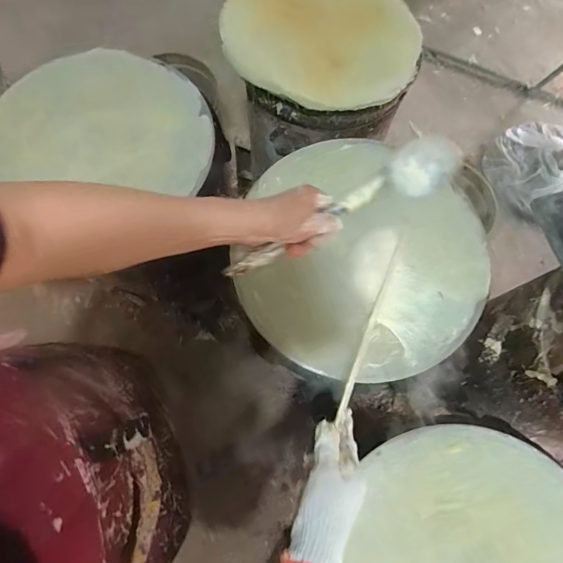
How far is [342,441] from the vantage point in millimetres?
462

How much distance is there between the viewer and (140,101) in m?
0.714

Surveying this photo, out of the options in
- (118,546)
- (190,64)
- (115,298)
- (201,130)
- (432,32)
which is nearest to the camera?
(118,546)

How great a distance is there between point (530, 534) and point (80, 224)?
644 millimetres

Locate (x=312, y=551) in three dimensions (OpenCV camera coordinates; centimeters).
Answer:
(3.0, 26.0, 37.2)

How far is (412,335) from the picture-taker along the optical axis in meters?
0.557

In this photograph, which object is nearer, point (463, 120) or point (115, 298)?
point (115, 298)

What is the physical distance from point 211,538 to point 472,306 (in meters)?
1.120

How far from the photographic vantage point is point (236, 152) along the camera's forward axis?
4.182 feet

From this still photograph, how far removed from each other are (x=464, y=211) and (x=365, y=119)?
0.308 m

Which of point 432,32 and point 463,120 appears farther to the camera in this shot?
point 432,32

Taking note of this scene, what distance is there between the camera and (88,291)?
1.365m

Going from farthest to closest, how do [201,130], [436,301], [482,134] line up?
[482,134] > [201,130] > [436,301]

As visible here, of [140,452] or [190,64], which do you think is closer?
[140,452]

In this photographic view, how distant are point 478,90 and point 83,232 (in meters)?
1.968

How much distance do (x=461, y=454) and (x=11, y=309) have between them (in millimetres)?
1422

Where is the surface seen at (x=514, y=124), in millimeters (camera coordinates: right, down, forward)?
(1014, -680, 1677)

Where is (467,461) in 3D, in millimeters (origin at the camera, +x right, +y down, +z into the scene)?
(255, 246, 528)

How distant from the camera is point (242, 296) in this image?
586 millimetres

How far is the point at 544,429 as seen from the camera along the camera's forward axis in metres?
0.748

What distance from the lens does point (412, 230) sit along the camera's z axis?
589 millimetres

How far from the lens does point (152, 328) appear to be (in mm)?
1345

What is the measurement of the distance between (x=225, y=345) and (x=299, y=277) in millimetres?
860
